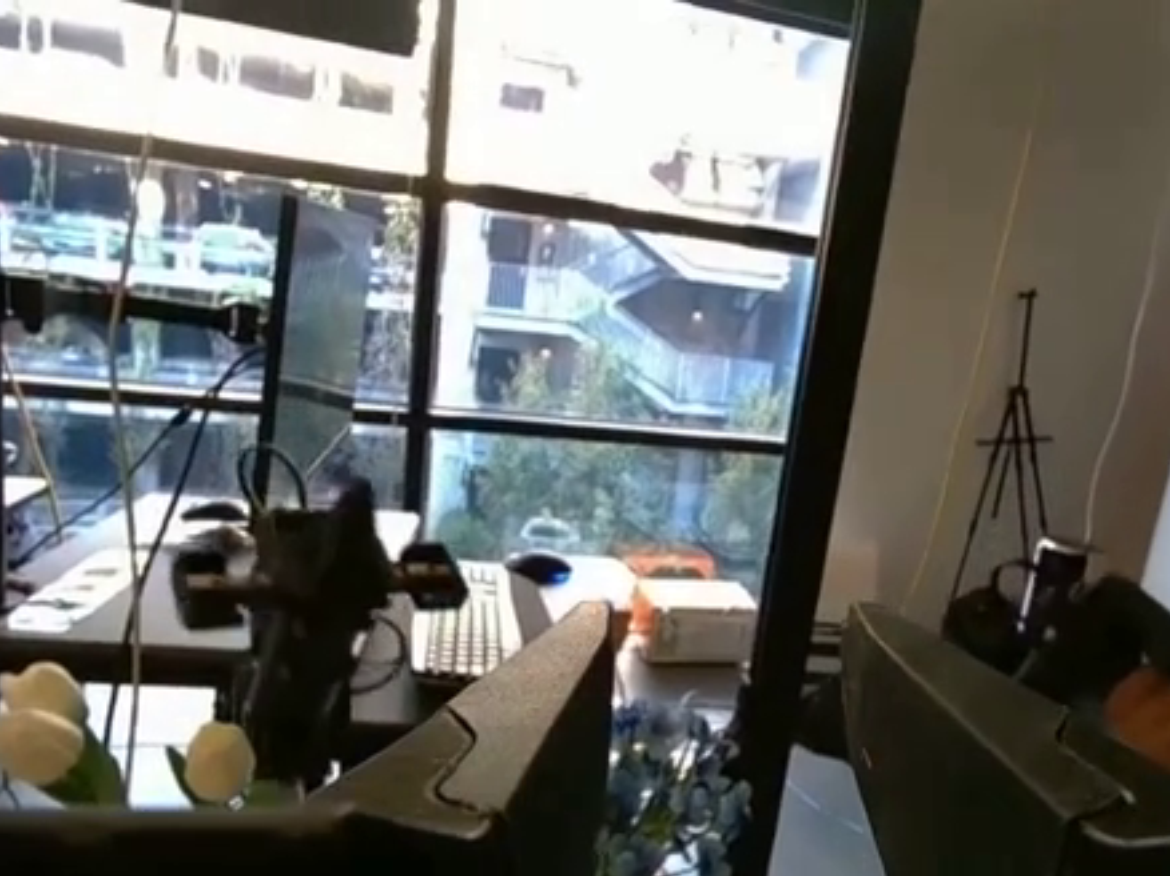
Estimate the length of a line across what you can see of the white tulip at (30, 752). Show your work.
Real size ~ 3.6 cm
Edges: (21, 780), (44, 712)
Apparent size = sqrt((44 - 21)**2 + (780 - 712)**2) = 72 px
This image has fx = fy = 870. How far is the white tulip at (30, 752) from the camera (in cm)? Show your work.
Distance = focal length * real size / apparent size = 870 * 3.6 / 72 = 43.5 cm
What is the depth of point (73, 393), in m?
2.931
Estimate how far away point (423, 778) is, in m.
0.062
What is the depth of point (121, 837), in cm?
3.5
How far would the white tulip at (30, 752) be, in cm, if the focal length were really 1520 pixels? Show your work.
Distance = focal length * real size / apparent size = 1520 * 3.6 / 72 = 76.0 cm
